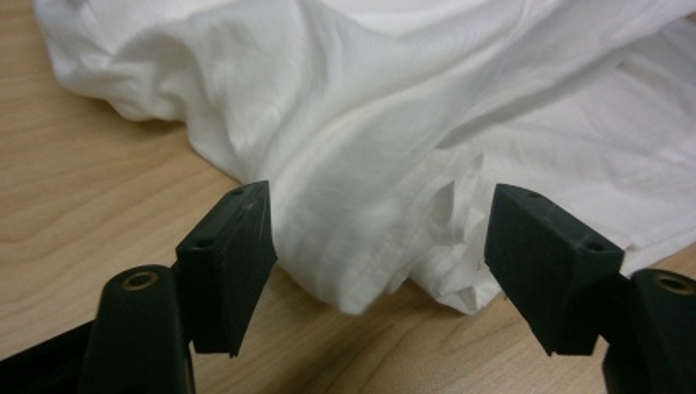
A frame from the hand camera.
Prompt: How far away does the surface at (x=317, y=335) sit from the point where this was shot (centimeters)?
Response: ~13.2 centimetres

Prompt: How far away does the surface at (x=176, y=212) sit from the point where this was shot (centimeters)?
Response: ~15.4 centimetres

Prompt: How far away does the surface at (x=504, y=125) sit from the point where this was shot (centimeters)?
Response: ~20.0 centimetres

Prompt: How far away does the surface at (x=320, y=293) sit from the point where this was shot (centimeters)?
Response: ~11.4 centimetres

